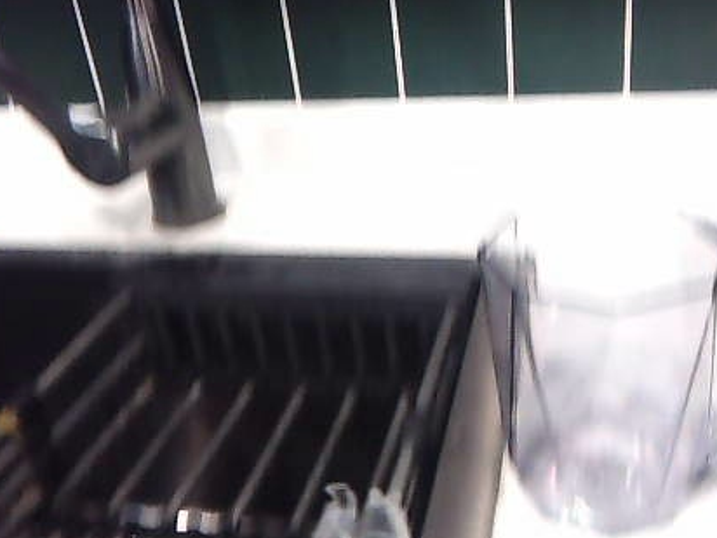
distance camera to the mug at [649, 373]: 23.3 centimetres.
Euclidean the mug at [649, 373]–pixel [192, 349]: 31.4 centimetres.
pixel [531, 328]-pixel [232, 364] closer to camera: Pixel [531, 328].
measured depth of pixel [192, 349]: 48.7 centimetres.
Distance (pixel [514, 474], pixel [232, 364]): 22.9 centimetres.
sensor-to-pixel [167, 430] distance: 45.3 centimetres.
